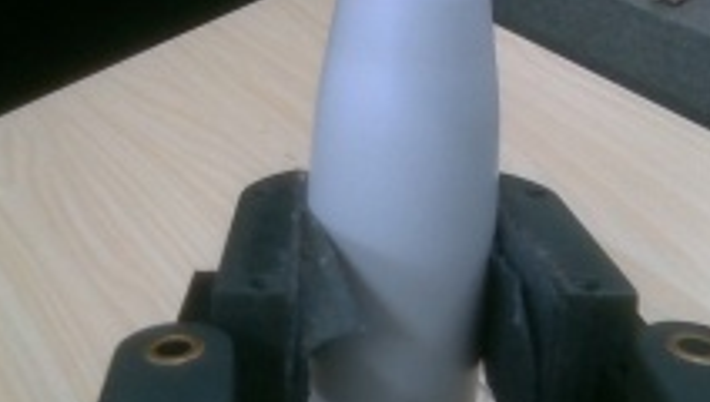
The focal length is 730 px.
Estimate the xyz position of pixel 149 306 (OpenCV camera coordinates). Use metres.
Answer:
(-0.112, 0.057, 0.391)

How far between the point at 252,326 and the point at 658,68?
5.835 feet

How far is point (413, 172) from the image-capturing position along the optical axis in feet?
0.271

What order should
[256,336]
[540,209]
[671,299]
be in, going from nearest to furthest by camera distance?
[256,336] < [540,209] < [671,299]

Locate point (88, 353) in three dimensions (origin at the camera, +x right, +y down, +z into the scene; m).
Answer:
(-0.137, 0.078, 0.371)

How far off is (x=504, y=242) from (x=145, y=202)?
38.8cm

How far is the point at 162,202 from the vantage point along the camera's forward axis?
0.449 m

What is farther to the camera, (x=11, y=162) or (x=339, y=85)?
(x=11, y=162)

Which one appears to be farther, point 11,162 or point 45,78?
point 45,78

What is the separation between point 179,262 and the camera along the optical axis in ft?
1.351

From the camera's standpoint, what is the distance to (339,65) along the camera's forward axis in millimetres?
83

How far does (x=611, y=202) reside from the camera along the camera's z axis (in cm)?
42.2

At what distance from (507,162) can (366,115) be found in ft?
1.246

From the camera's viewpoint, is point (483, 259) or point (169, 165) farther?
point (169, 165)

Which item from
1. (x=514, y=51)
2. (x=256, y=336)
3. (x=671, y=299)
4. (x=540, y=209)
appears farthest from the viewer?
(x=514, y=51)

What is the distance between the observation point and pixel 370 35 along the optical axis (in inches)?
3.15

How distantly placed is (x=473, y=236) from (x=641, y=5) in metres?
1.737

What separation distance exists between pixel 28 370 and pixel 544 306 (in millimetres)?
352

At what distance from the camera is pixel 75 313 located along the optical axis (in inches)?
15.38

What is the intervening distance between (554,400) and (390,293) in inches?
0.85

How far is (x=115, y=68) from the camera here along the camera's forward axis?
556 mm

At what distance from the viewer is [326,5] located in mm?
599

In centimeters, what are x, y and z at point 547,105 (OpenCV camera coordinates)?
(12.7, -6.4, 48.8)
